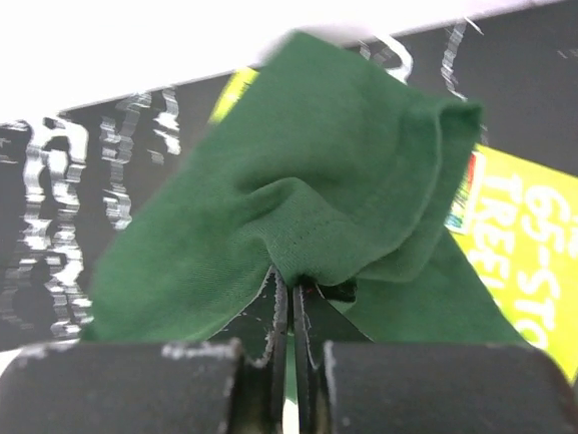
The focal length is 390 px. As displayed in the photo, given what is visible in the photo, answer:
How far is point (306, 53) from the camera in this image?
197 mm

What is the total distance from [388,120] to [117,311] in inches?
6.25

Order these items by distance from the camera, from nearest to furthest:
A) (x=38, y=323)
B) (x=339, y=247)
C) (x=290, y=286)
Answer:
(x=290, y=286), (x=339, y=247), (x=38, y=323)

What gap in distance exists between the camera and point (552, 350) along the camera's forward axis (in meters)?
0.161

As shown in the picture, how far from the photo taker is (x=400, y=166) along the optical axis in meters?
0.176

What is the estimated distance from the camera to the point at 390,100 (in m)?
0.186

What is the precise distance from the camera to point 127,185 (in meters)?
0.242

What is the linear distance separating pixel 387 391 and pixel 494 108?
0.705 ft

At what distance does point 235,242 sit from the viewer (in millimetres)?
159

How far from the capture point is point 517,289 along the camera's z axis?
6.62 inches

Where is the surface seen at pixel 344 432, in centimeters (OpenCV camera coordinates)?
(0.4, 1.7, 3.0)

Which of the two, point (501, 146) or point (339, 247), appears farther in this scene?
point (501, 146)

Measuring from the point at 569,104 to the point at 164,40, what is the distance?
0.234 m

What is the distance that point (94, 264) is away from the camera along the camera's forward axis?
0.239m

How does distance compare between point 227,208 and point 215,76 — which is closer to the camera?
point 227,208

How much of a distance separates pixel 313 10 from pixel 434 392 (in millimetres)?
241

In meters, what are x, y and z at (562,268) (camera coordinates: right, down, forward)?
(0.119, 0.022, 0.166)

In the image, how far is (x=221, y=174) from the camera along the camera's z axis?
0.172m

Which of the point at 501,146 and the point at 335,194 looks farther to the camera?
the point at 501,146

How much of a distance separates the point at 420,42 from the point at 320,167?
0.361 ft

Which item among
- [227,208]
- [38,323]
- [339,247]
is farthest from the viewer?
[38,323]

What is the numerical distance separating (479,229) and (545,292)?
38 mm

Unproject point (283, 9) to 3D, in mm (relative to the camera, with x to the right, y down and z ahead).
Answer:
(-3, -123, 234)
